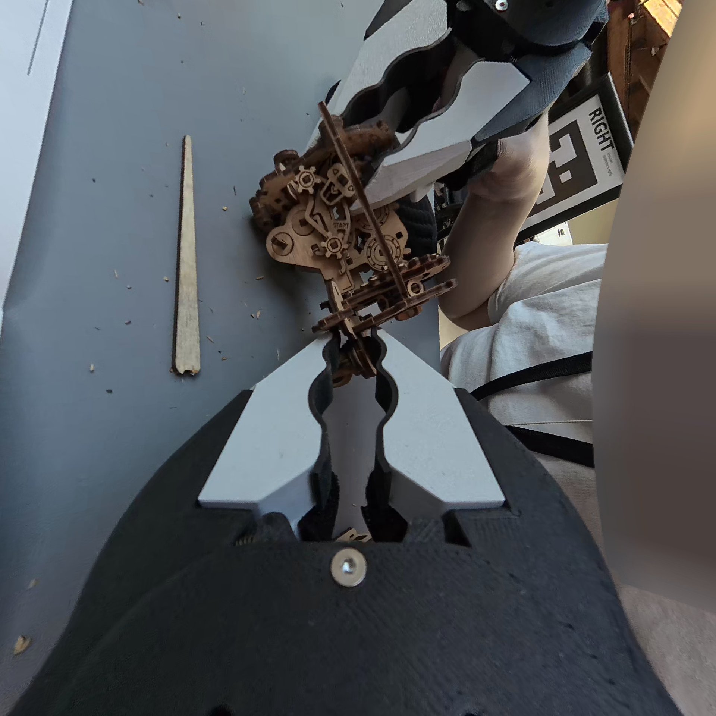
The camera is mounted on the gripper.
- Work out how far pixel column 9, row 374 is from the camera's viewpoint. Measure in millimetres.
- 77 millimetres
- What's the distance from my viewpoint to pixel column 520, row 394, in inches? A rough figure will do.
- 10 inches
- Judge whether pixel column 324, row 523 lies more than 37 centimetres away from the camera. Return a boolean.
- False
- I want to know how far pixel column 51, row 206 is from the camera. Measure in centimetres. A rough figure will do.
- 9 centimetres
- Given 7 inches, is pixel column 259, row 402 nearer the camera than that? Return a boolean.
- True
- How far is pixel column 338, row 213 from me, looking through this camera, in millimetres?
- 134 millimetres
